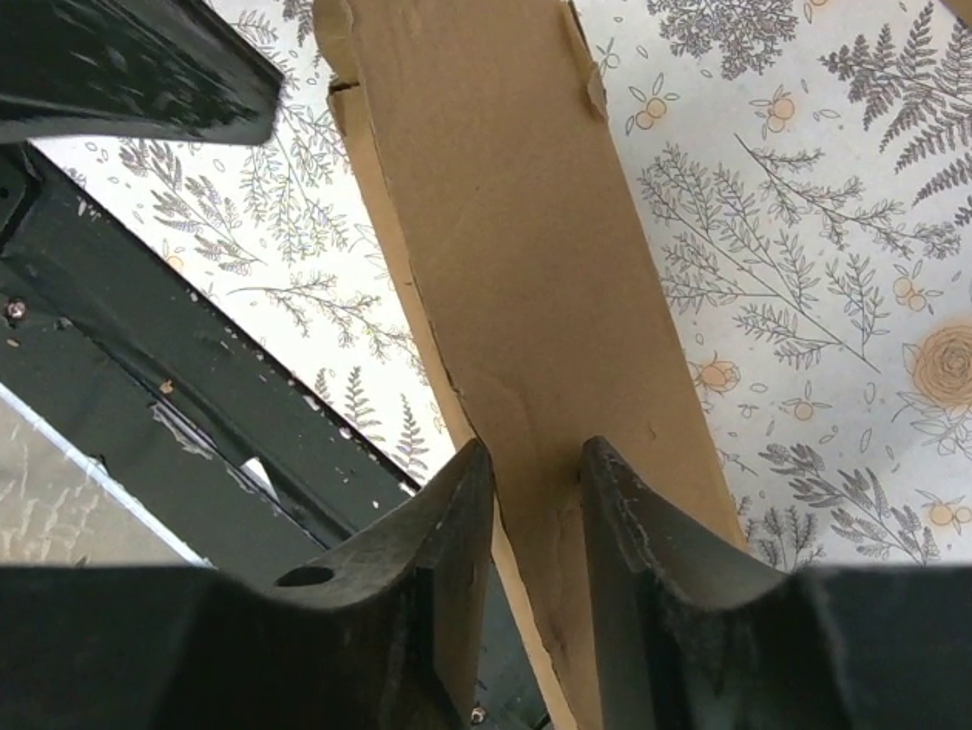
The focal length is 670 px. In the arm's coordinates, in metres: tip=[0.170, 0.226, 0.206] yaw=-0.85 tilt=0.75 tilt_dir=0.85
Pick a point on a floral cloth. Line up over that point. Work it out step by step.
Floral cloth: pixel (921, 260)
Spot straight below the gripper: (536, 449)
Offset right in the image ≈ 0.162 m
Offset up in the image ≈ 0.045 m
Image right, in the arm's axes = (cos(yaw), sin(yaw)) = (cos(-0.85), sin(-0.85)) = (0.660, -0.751)
Image up, in the arm's axes = (-sin(yaw), cos(yaw)) = (0.751, 0.660)
Move = offset right × image right + offset up × image up = 0.162 × (0.660, -0.751) + 0.045 × (0.751, 0.660) = (0.141, -0.092) m
Goal = tip + move = (0.170, 0.226) + (0.141, -0.092) = (0.311, 0.134) m
Distance to move = √(0.141² + (-0.092)²) = 0.168 m
Already lined up (within 0.02 m)? 0.168 ≥ 0.02, so no
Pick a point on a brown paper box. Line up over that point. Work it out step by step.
Brown paper box: pixel (468, 108)
Spot straight below the gripper: (536, 449)
Offset right in the image ≈ -0.012 m
Offset up in the image ≈ 0.072 m
Image right, in the arm's axes = (cos(yaw), sin(yaw)) = (cos(-0.85), sin(-0.85)) = (0.660, -0.751)
Image up, in the arm's axes = (-sin(yaw), cos(yaw)) = (0.751, 0.660)
Move = offset right × image right + offset up × image up = -0.012 × (0.660, -0.751) + 0.072 × (0.751, 0.660) = (0.046, 0.057) m
Goal = tip + move = (0.170, 0.226) + (0.046, 0.057) = (0.216, 0.283) m
Distance to move = √(0.046² + 0.057²) = 0.073 m
Already lined up (within 0.02 m)? 0.073 ≥ 0.02, so no
